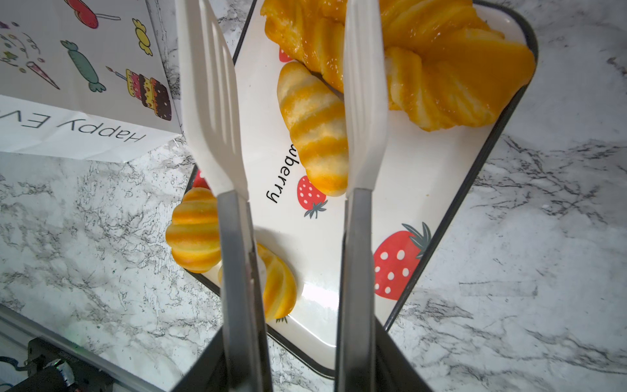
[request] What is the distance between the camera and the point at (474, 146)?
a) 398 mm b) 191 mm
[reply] b)
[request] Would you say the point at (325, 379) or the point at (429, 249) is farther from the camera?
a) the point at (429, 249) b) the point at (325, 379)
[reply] b)
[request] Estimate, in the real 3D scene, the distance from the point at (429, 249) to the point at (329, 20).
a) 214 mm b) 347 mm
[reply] a)
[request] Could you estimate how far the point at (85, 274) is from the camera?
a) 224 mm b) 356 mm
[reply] b)
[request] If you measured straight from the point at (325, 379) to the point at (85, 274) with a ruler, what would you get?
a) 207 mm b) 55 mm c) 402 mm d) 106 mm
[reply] c)
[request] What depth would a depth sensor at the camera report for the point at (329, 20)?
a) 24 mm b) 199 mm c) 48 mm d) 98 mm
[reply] b)
